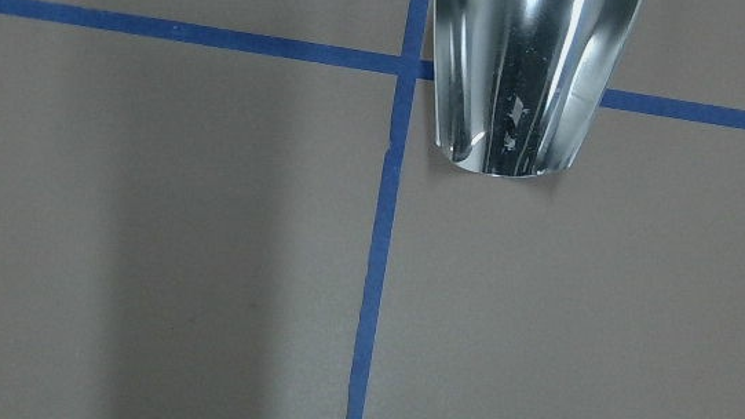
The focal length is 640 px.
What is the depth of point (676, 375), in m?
0.34
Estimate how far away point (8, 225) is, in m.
0.33
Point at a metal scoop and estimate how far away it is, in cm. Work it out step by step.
Position in the image: (539, 31)
Edges: (434, 0), (641, 0)
Size in the image = 641 - 434 = 207 px
Real size ≈ 9.4 cm
Distance = focal length · real size / size in the image = 640 · 9.4 / 207 = 29.1 cm
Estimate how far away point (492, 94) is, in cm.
30.7
